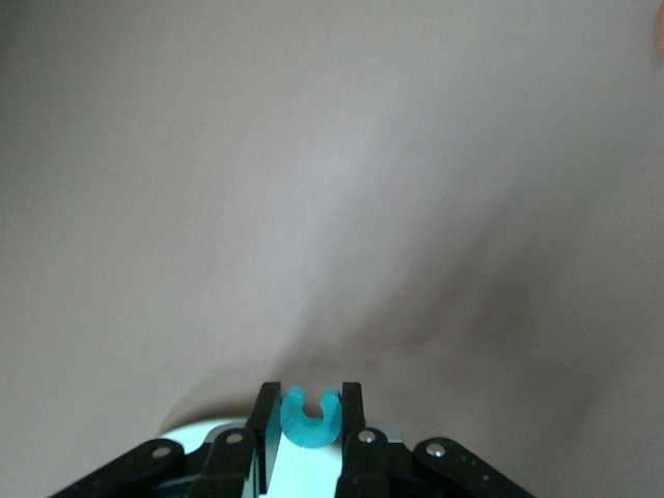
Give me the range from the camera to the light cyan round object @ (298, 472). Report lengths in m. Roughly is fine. about 0.22 m
